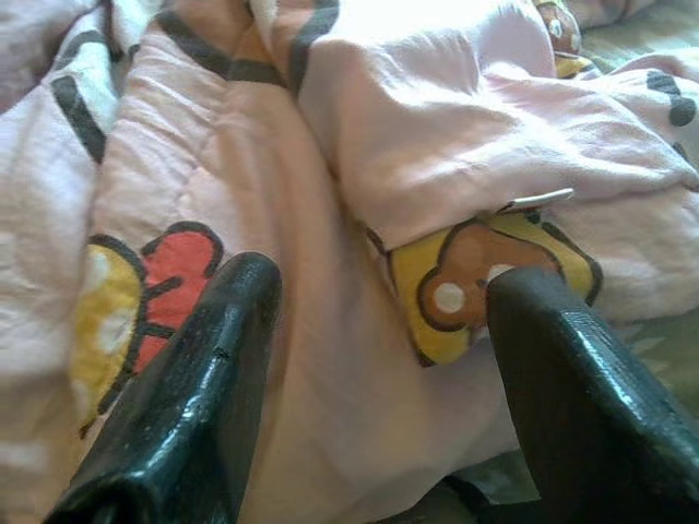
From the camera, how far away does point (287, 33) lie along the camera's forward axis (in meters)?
0.170

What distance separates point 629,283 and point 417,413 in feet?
0.288

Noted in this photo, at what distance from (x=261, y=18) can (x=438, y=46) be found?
0.075 metres

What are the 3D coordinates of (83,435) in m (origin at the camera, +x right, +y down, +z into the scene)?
(-0.087, 0.056, 0.143)

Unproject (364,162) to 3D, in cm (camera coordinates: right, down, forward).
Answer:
(0.5, -3.5, 15.1)

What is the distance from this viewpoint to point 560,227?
148 mm

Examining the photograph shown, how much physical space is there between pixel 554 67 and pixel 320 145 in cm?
18.0

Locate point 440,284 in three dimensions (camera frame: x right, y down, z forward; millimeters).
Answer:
(30, 6, 143)

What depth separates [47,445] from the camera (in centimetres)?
14.8

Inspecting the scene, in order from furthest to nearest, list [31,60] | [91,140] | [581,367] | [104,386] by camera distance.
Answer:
[31,60] > [91,140] > [104,386] > [581,367]

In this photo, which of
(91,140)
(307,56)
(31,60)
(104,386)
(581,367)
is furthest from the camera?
(31,60)

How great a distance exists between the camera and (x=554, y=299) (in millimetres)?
79

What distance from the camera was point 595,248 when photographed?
147mm

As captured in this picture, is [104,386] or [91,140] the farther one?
[91,140]

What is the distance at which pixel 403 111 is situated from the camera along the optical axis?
0.491 ft

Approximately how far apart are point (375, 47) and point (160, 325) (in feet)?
0.409

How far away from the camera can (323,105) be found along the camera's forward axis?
0.532 feet

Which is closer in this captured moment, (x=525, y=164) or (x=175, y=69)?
(x=525, y=164)

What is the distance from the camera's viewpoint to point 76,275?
0.158 metres

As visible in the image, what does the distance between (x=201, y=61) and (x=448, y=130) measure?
0.392ft

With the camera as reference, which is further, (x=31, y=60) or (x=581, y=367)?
(x=31, y=60)

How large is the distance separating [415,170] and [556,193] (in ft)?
0.157

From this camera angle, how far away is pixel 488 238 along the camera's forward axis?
0.143 m
